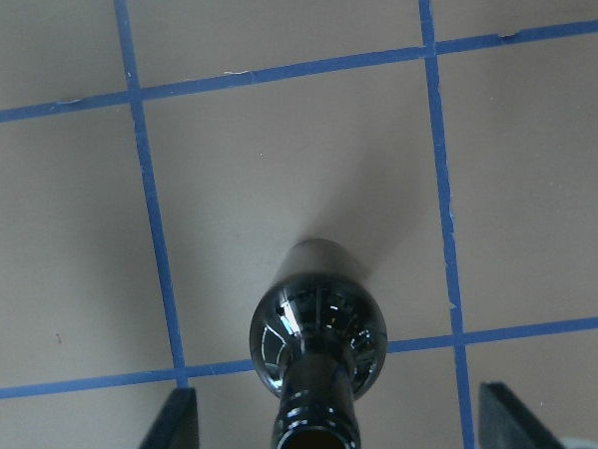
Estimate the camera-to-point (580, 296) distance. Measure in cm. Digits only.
37.9
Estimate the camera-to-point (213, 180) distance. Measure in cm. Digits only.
38.3
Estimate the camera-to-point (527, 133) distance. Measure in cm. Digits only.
36.7
